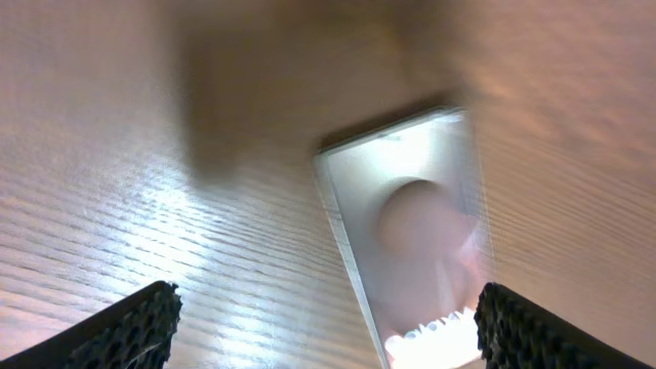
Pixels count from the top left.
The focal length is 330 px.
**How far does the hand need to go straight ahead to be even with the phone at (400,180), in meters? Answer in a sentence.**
Only counting the approach direction, the phone at (400,180) is forward of the fingertip plane by 0.081 meters.

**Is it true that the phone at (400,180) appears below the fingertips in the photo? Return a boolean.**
False.

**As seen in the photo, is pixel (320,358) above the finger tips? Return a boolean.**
False.

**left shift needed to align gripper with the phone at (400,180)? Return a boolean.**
False

